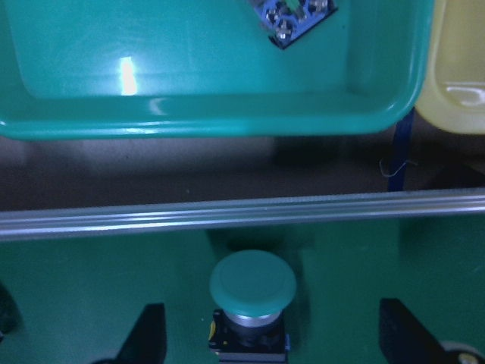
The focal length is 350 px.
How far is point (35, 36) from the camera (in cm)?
20.4
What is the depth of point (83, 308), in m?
0.195
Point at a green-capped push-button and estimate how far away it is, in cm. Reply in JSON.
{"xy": [253, 283], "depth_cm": 16.9}
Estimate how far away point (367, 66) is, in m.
0.199
